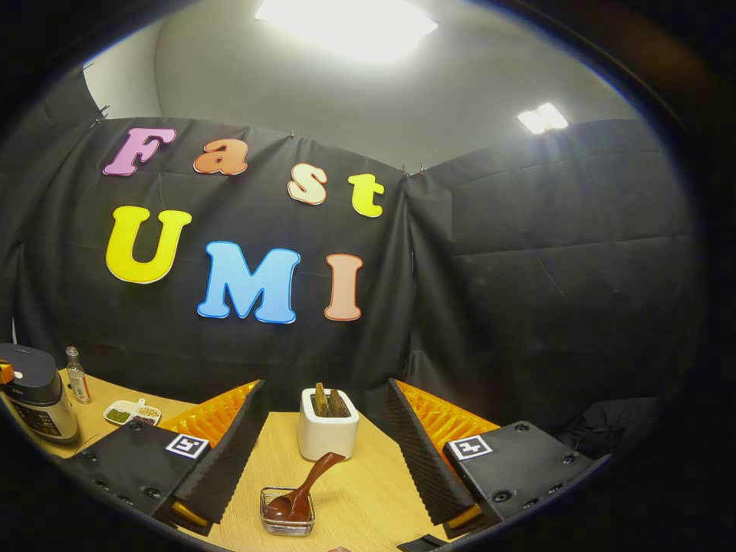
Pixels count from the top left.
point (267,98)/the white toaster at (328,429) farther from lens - Point (267,98).
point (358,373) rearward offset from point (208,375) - 11.6 inches.
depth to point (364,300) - 40.0 inches.
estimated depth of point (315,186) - 39.5 inches.
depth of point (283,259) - 34.4 inches.
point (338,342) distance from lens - 36.8 inches.
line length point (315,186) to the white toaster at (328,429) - 39.9 inches.
